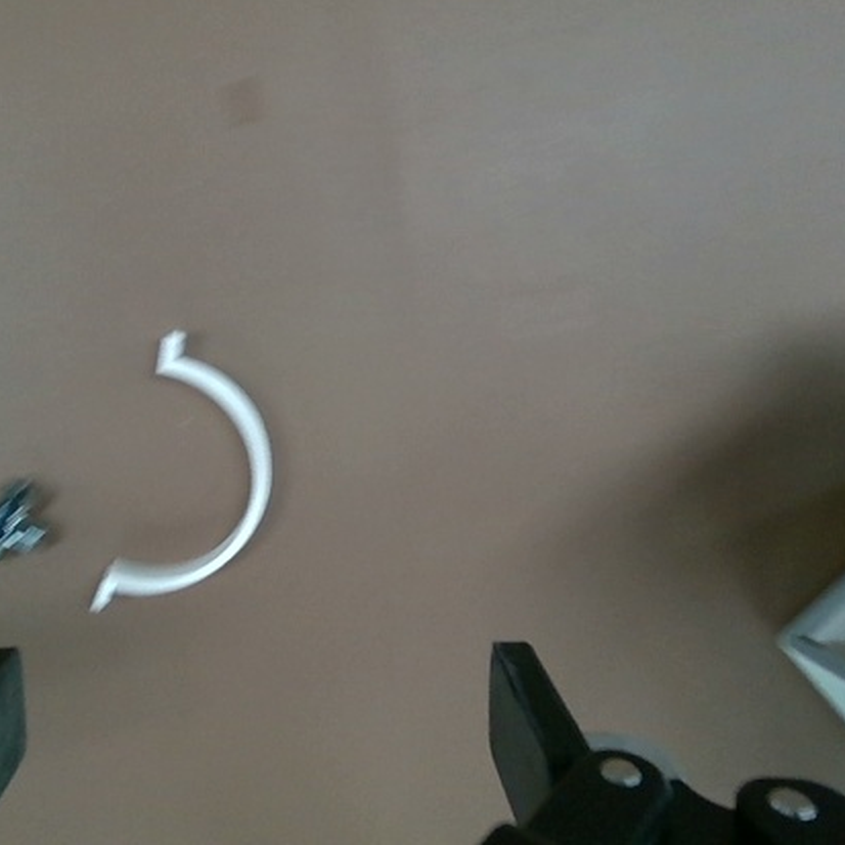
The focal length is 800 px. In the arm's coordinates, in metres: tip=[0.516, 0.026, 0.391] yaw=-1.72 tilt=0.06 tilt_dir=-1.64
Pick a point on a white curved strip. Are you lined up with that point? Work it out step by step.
White curved strip: at (125, 577)
Where the gripper would land: (265, 404)
Gap right in the image: about -0.102 m
Gap up in the image: about -0.116 m
Image right, in the arm's axes = (cos(yaw), sin(yaw)) = (cos(-1.72), sin(-1.72)) = (-0.149, -0.989)
Image up, in the arm's axes = (-sin(yaw), cos(yaw)) = (0.989, -0.149)
Move = gap right * image right + gap up * image up = -0.102 * (-0.149, -0.989) + (-0.116) * (0.989, -0.149) = (-0.100, 0.118) m
Target = tip + move = (0.516, 0.026) + (-0.100, 0.118) = (0.416, 0.144) m
Distance to move = sqrt((-0.100)^2 + 0.118^2) = 0.155 m
Lined up (within 0.02 m)? 0.155 >= 0.02, so no
